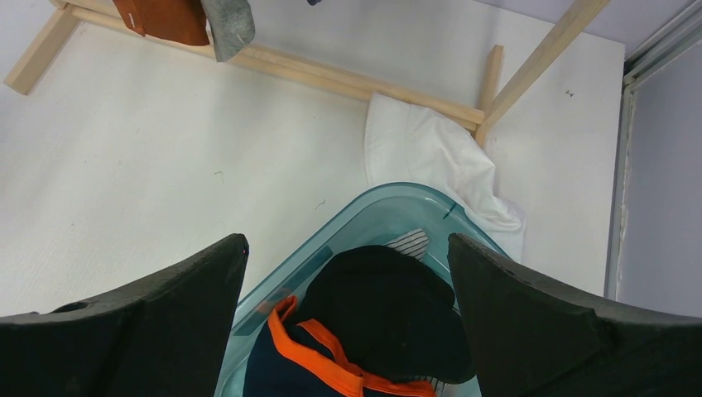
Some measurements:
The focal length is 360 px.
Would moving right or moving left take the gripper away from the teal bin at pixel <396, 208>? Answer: left
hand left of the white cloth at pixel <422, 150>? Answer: yep
